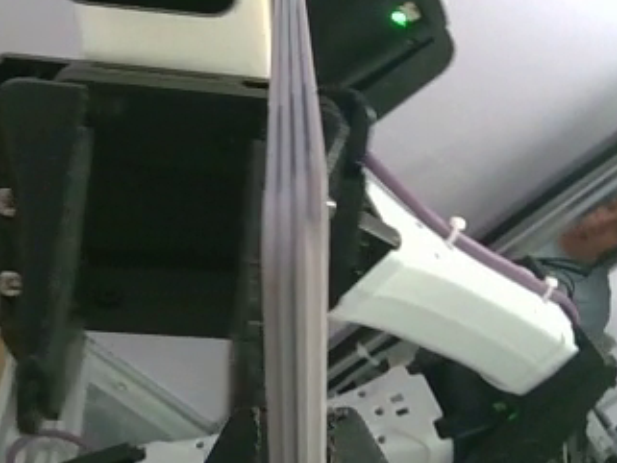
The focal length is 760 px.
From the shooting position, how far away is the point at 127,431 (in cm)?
76.1

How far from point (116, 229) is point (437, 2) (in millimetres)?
136

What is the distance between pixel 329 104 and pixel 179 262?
5.7 cm

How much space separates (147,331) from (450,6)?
519 millimetres

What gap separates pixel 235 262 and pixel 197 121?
0.135 ft

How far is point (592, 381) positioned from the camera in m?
0.444

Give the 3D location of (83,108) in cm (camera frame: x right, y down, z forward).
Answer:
(-4.9, -2.7, 16.1)

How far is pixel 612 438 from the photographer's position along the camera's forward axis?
3477mm

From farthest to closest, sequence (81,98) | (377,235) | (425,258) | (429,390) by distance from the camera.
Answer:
(429,390), (425,258), (377,235), (81,98)

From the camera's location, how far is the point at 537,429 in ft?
1.508

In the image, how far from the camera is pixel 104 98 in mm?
173

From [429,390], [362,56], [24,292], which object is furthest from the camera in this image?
[429,390]

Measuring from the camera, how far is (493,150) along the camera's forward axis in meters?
0.738

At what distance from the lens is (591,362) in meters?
0.439

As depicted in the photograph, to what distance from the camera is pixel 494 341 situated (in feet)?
1.357

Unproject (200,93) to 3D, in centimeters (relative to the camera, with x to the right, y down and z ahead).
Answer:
(-2.5, -3.3, 17.5)

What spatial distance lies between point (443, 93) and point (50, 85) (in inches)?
22.13

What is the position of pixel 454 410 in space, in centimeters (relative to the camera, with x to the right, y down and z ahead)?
(9.0, 11.0, 47.7)

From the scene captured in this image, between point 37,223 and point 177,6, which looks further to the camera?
point 177,6

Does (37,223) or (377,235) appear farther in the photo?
(377,235)

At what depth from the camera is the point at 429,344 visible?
0.402 meters

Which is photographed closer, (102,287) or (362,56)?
(102,287)

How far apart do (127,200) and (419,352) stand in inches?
13.66
